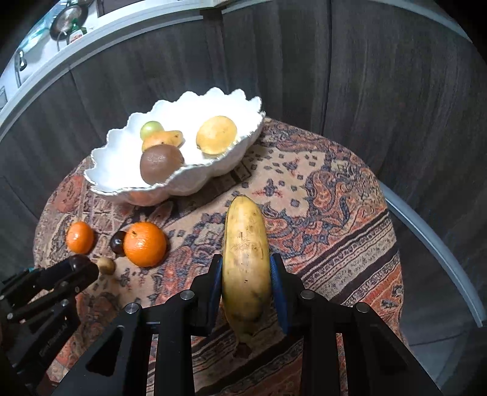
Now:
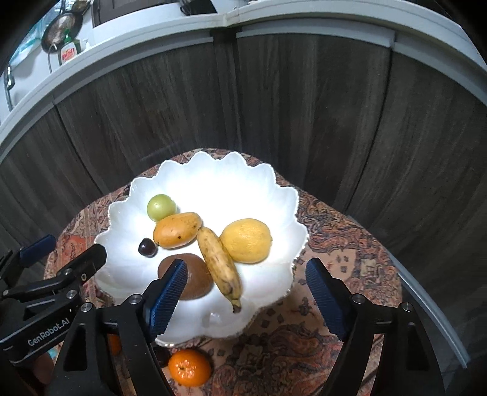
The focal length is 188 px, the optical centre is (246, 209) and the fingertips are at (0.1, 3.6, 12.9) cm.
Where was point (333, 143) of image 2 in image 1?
[299, 82]
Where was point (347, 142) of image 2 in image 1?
[309, 79]
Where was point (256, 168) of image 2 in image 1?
[231, 95]
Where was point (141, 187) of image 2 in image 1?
[136, 119]
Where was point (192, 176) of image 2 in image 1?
[180, 109]
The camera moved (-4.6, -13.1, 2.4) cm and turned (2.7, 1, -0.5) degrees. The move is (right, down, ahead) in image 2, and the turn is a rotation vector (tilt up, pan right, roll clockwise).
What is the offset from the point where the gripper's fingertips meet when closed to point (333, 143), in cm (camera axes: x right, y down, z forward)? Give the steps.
In image 1: (299, 82)
Lens distortion: too large to triangulate
Estimated depth ≈ 28.1 cm
Right of the camera ≈ 14.8 cm
Down from the camera ≈ -11.1 cm
Offset = (right, down, depth) - fingertips = (14.8, -11.1, 28.1) - (0.1, 3.6, 12.9) = (14.7, -14.7, 15.2) cm
Between the fingers? no
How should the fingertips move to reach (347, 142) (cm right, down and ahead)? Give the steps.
In image 1: (309, 79)
Lens distortion: too large to triangulate
Estimated depth ≈ 25.5 cm
Right of the camera ≈ 16.1 cm
Down from the camera ≈ -10.6 cm
Offset = (right, down, depth) - fingertips = (16.1, -10.6, 25.5) - (0.1, 3.6, 12.9) = (16.0, -14.2, 12.6) cm
Between the fingers? no
